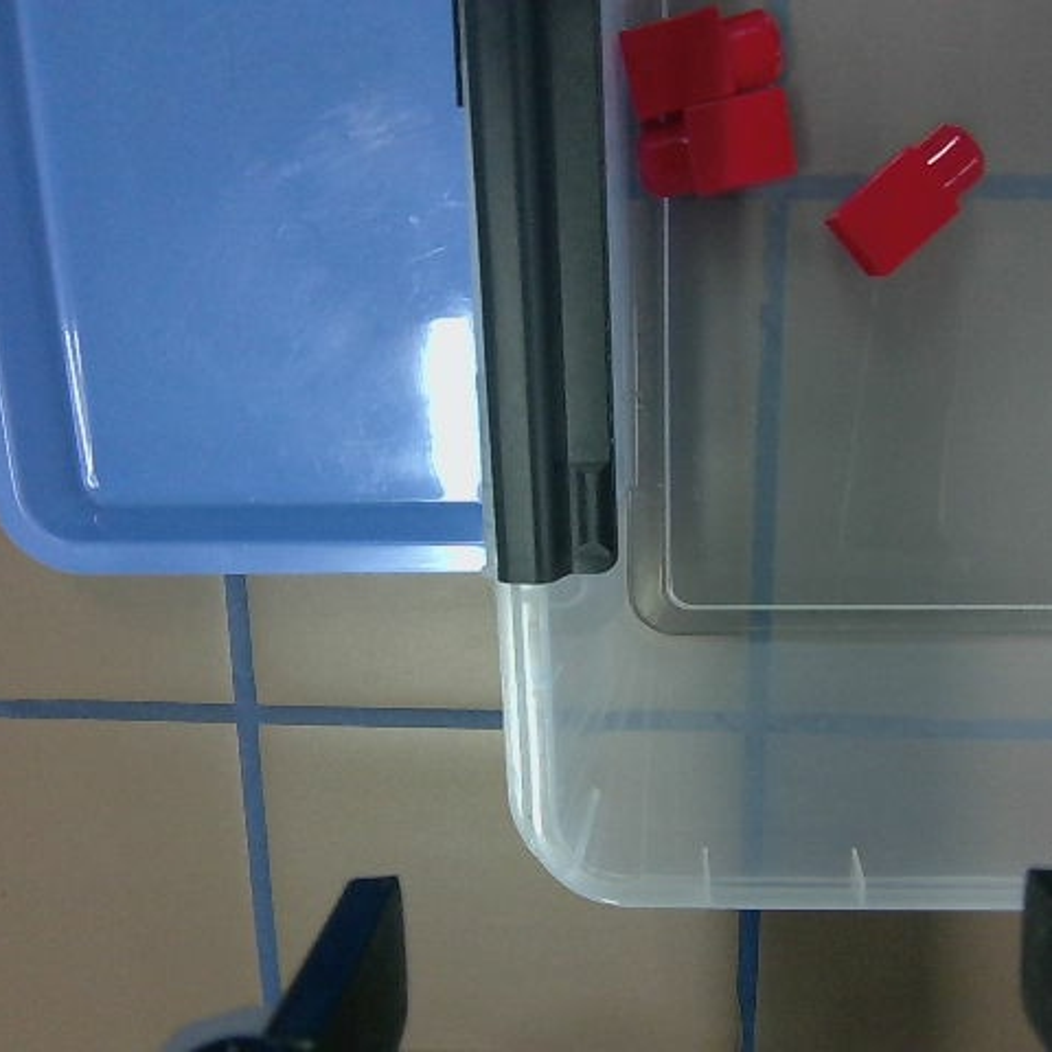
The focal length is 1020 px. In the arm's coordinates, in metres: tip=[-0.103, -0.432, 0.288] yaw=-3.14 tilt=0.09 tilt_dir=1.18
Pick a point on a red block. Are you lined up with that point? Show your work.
Red block: at (908, 202)
Going straight down, the gripper lands at: (684, 529)
Gap right in the image ≈ 0.083 m
Gap up in the image ≈ 0.131 m
Image right, in the arm's axes = (cos(yaw), sin(yaw)) = (cos(-3.14), sin(-3.14)) = (-1.000, -0.002)
Image up, in the arm's axes = (-sin(yaw), cos(yaw)) = (0.002, -1.000)
Move = gap right * image right + gap up * image up = 0.083 * (-1.000, -0.002) + 0.131 * (0.002, -1.000) = (-0.083, -0.131) m
Target = tip + move = (-0.103, -0.432) + (-0.083, -0.131) = (-0.186, -0.563) m
Length of the move = sqrt((-0.083)^2 + (-0.131)^2) = 0.155 m
Lined up (within 0.02 m)? 0.155 >= 0.02, so no
